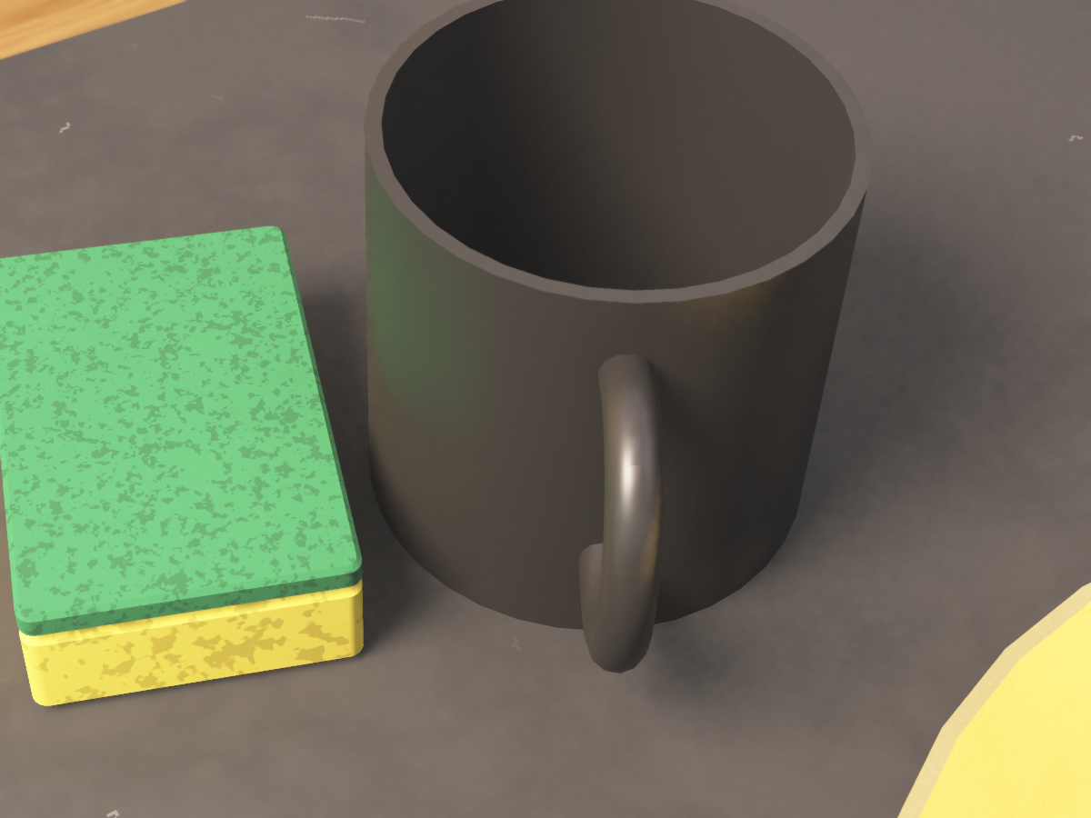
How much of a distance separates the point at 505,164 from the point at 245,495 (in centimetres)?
9.1

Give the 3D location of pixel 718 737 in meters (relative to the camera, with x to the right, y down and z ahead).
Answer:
(0.032, 0.062, 0.392)

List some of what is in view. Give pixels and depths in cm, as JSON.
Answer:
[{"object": "sponge", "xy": [169, 468], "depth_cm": 39.3}]

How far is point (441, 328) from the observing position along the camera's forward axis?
14.34 inches

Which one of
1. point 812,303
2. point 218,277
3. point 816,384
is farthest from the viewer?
point 218,277

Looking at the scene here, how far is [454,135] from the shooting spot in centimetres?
41.5

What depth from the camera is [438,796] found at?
380mm

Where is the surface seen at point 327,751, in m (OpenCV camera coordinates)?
(-0.040, 0.063, 0.385)

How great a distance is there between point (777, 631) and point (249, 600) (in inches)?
4.11

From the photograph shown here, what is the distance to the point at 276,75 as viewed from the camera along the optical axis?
0.521 meters

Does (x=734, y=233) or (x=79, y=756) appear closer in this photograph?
(x=79, y=756)

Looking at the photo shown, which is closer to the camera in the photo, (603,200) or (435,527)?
(435,527)

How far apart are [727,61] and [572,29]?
0.102ft

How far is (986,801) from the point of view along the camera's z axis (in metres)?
0.348

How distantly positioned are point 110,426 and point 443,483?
0.065 m

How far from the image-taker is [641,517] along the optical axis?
1.106 ft

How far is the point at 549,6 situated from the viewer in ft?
1.328

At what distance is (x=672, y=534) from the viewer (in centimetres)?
39.0
